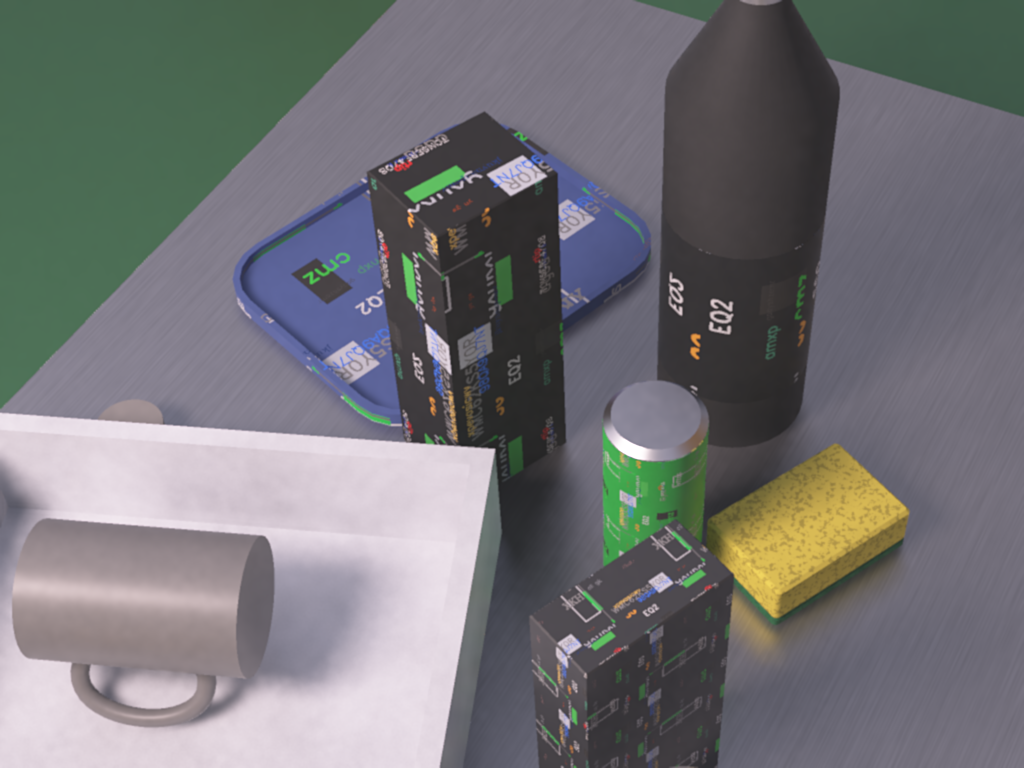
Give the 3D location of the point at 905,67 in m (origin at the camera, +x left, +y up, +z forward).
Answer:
(-0.507, 0.408, 2.267)

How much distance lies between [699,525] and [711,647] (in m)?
0.136

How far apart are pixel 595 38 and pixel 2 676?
635mm

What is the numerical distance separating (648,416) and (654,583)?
5.23 inches

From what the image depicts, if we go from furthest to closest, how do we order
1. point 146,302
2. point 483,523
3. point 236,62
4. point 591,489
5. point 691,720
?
point 236,62, point 146,302, point 591,489, point 483,523, point 691,720

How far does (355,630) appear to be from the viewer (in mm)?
957

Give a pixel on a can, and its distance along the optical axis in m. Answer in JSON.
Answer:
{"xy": [652, 463], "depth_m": 0.865}

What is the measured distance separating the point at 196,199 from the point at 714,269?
4.386ft

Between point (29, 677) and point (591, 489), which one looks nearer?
point (29, 677)

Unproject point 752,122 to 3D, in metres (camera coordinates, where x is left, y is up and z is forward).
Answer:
(-0.117, 0.127, 0.855)

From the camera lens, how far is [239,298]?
3.675 feet

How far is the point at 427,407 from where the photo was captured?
98.5cm

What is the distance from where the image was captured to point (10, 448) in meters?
0.980

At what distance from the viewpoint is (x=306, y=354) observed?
108.3 cm

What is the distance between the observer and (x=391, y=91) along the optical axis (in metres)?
1.265

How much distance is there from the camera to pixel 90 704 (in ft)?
3.010

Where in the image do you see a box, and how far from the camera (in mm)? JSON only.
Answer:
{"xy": [474, 292], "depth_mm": 898}

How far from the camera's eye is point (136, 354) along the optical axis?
3.623 feet

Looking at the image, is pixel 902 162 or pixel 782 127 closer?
pixel 782 127
